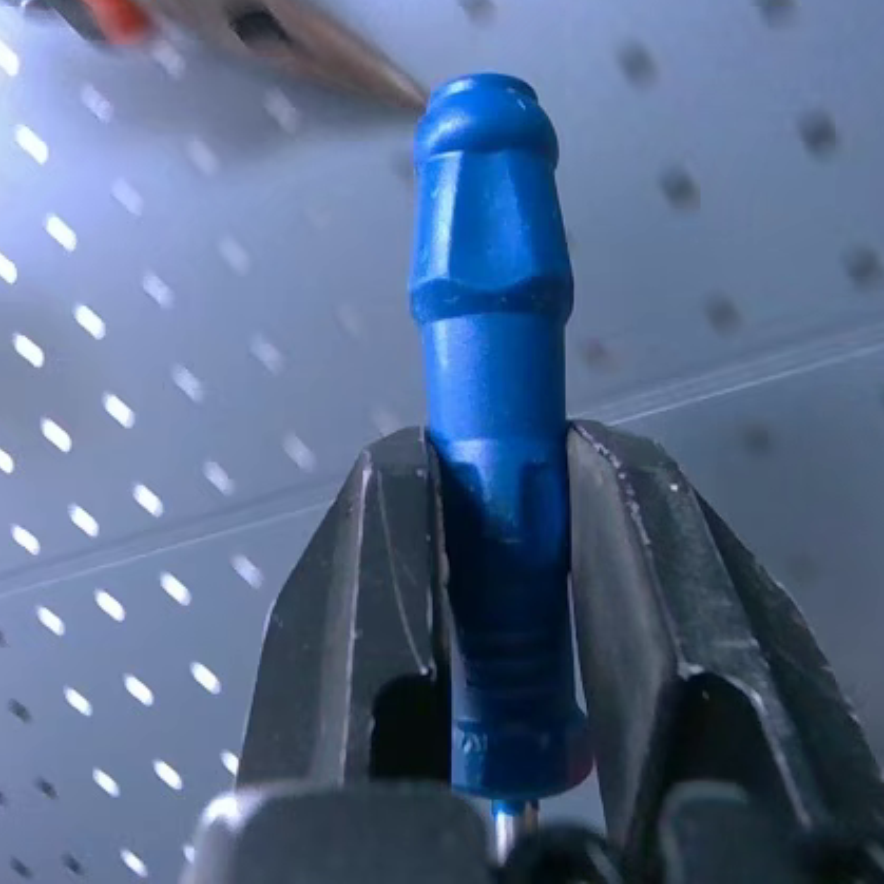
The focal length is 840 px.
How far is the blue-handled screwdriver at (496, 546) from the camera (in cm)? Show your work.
Actual span ≈ 8.5 cm
Endpoints: (487, 74), (501, 802)
Span in the image = √((501 - 487)² + (802 - 74)²) = 728 px
Depth = focal length · actual span / span in the image = 840 · 8.5 / 728 = 9.8 cm
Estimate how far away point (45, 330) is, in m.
0.21
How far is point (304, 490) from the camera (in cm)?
19.5
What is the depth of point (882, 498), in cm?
16.3
